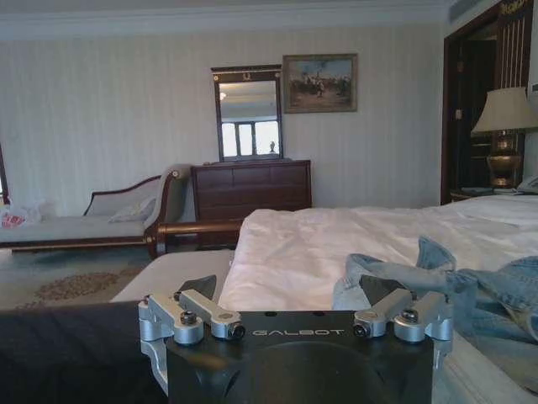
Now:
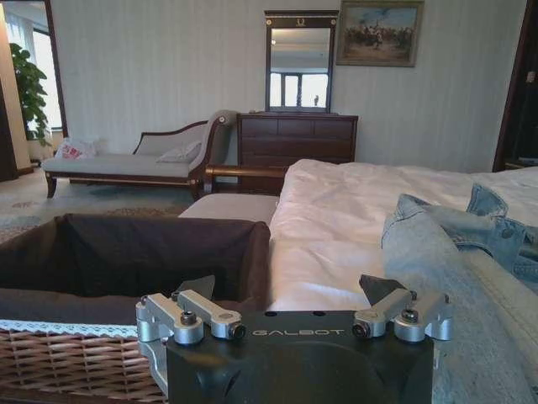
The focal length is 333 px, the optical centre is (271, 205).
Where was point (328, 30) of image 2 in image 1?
[273, 82]
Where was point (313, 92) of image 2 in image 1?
[265, 140]
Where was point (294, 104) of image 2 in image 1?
[248, 153]
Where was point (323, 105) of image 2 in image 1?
[277, 151]
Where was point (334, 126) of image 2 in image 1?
[289, 171]
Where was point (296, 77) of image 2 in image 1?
[249, 126]
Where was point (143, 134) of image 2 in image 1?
[93, 194]
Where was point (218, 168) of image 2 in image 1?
[171, 226]
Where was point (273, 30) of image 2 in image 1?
[221, 85]
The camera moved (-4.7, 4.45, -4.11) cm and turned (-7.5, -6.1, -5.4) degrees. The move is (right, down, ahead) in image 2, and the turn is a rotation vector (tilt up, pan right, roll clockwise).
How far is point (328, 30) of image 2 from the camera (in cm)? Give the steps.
Match in image 1: (273, 82)
Lens distortion: small
Corrected for the turn = (273, 82) rotated by (7.5, 6.1, 5.4) degrees = (324, 31)
Parallax in x = 324 − 328 = -4 px, too small to triangulate
Depth by eye ≈ 337.6 cm
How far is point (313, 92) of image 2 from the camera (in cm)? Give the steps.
Match in image 1: (265, 140)
Lens distortion: small
Corrected for the turn = (265, 140) rotated by (7.5, 6.1, 5.4) degrees = (309, 94)
Parallax in x = 309 − 313 = -4 px, too small to triangulate
Depth by eye ≈ 354.8 cm
